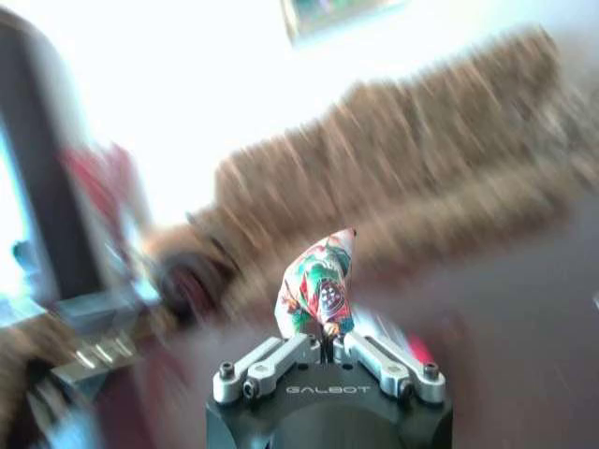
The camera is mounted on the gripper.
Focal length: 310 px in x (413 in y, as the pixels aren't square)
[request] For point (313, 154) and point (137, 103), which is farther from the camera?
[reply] Point (137, 103) sits farther back.
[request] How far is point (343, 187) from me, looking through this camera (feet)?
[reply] It's 3.6 feet away.
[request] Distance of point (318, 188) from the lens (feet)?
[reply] 3.7 feet or so.
